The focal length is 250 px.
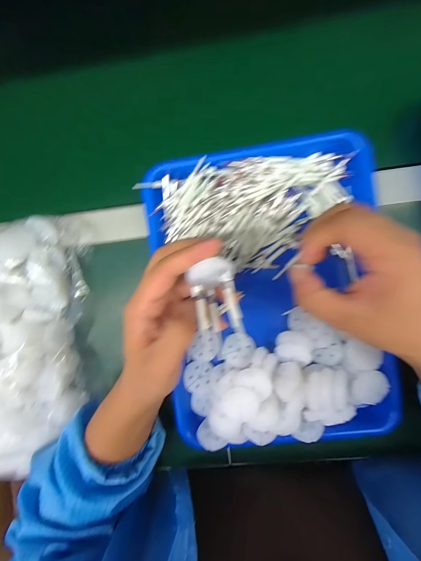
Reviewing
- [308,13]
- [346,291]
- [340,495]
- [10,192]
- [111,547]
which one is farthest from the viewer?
[308,13]

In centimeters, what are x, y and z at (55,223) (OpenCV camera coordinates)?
(-18.3, -6.7, 29.1)

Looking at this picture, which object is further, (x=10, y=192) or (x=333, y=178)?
(x=10, y=192)

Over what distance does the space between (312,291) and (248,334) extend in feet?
0.382

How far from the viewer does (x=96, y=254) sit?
1.033 ft

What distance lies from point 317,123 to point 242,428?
0.792 m

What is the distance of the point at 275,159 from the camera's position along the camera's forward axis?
0.878 ft

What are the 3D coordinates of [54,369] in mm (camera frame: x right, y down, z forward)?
(-181, 104, 287)

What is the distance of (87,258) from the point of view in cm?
30.9

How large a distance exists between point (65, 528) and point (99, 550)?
0.041 metres

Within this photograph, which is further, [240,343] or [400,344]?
[240,343]

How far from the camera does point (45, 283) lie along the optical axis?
28.8 centimetres

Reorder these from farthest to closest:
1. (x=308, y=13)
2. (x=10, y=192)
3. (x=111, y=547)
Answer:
(x=308, y=13) → (x=10, y=192) → (x=111, y=547)

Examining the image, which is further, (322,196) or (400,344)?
(322,196)

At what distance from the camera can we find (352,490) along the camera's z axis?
256 mm

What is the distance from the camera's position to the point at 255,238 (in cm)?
28.2

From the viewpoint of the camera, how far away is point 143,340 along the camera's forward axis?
0.192 metres

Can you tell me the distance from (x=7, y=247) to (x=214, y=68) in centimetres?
63.0

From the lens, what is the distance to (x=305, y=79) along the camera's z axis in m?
0.644

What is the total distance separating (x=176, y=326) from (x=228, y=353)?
128 mm

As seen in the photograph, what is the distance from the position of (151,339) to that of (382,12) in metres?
0.852

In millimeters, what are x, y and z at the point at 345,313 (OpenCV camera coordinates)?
(102, 25, 188)

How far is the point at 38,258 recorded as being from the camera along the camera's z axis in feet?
0.950
